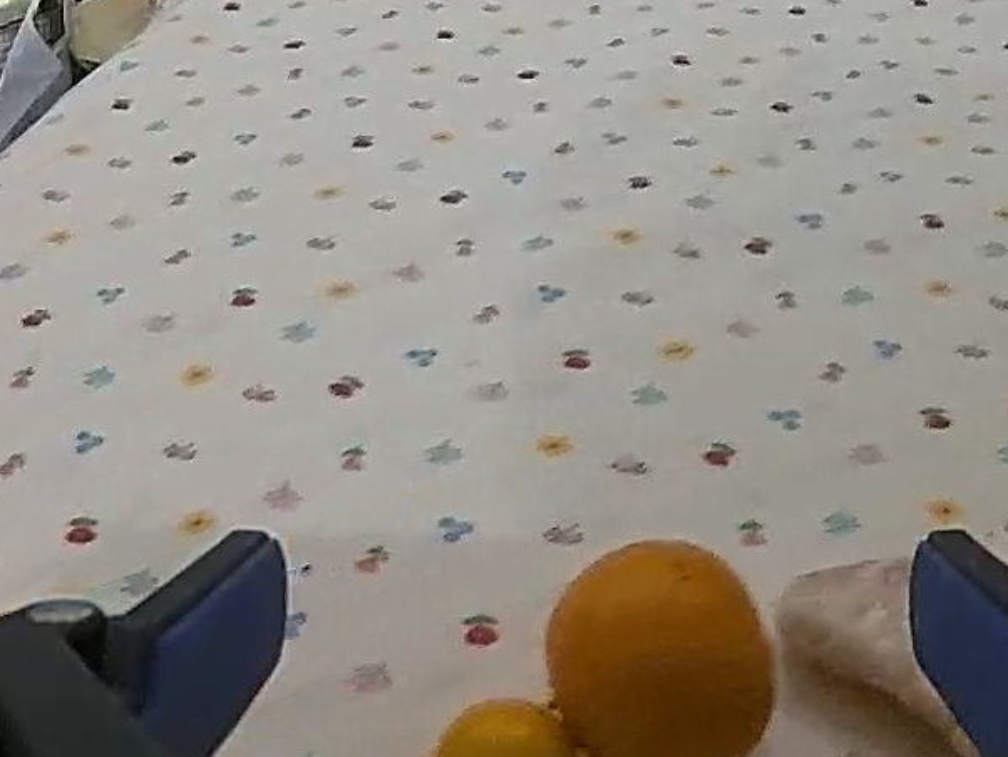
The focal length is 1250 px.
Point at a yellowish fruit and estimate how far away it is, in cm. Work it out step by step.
Pixel: (660, 660)
Opposite edges: (556, 707), (761, 625)
Apparent span = √((761 - 556)² + (707 - 625)²) = 221 px
Physical span ≈ 3.7 cm
Distance = focal length · physical span / apparent span = 1250 · 3.7 / 221 = 20.9 cm
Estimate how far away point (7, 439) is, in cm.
27.4
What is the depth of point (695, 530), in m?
0.268
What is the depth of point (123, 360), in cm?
30.1
